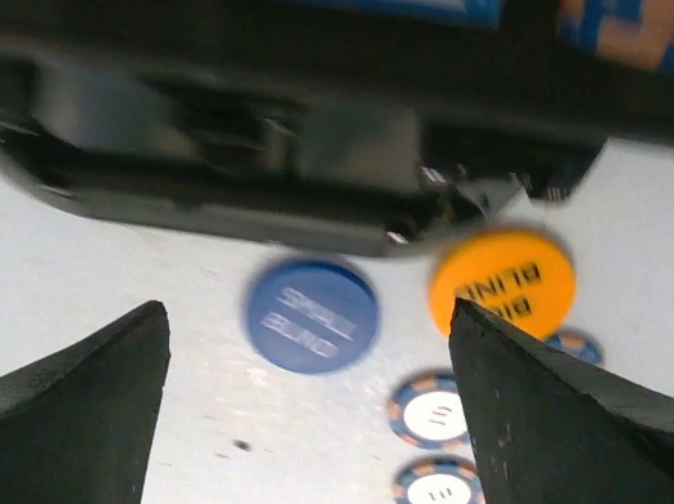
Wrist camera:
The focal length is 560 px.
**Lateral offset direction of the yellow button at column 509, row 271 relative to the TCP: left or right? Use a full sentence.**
The yellow button at column 509, row 271 lies to the gripper's right.

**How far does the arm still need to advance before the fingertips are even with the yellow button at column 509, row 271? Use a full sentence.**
For the fingertips to be even with the yellow button at column 509, row 271, the arm must advance 2.9 cm.

